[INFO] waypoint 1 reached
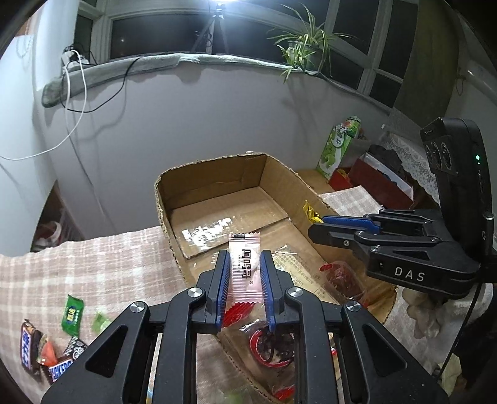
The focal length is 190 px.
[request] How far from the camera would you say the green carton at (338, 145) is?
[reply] Maybe 72.9 cm.
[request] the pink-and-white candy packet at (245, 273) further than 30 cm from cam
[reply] No.
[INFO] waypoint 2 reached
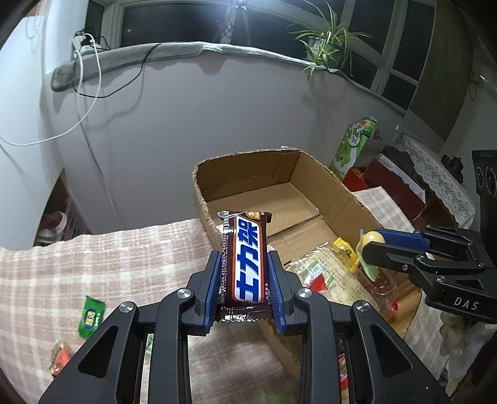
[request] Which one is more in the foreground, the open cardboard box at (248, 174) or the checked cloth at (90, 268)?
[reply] The checked cloth is the nearer one.
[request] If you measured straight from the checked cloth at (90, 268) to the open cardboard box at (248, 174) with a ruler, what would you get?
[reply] Close to 22.5 cm.
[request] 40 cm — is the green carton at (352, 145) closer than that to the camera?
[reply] No.
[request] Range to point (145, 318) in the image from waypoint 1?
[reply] Point (145, 318) in the image from waypoint 1 sits about 6.0 cm away.
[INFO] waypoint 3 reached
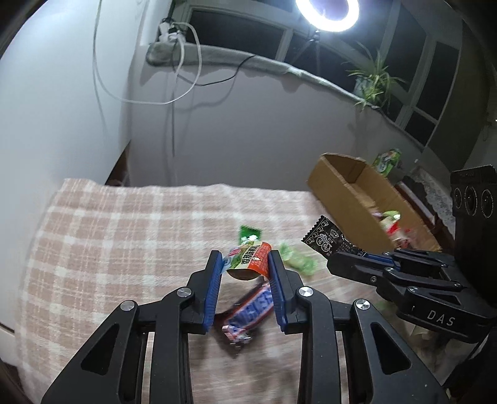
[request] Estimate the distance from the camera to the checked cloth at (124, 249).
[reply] Approximately 15.6 cm.
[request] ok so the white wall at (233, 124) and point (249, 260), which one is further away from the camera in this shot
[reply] The more distant is the white wall at (233, 124).
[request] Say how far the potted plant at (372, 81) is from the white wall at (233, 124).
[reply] 57.9 cm
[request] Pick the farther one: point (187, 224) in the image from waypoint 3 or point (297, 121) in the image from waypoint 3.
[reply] Point (297, 121) in the image from waypoint 3 is the farther one.
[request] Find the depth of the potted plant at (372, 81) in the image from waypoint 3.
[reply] About 49.3 cm from the camera.
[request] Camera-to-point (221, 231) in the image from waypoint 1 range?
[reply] 23.1 cm or so.
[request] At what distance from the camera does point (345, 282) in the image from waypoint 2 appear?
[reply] 15.4 cm.
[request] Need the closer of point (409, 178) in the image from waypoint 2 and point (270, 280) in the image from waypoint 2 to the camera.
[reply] Point (270, 280) in the image from waypoint 2, I think.
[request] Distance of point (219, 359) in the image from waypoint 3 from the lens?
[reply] The camera is 11.3 cm from point (219, 359) in the image from waypoint 3.
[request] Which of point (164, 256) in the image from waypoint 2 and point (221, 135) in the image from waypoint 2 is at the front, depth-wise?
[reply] Point (164, 256) in the image from waypoint 2 is in front.
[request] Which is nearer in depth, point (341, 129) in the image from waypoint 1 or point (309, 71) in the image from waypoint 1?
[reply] point (309, 71) in the image from waypoint 1
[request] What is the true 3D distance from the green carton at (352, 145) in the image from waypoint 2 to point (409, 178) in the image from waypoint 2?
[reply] Around 33.0 cm.
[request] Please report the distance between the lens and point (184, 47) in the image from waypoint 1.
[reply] That's 70.0 cm.
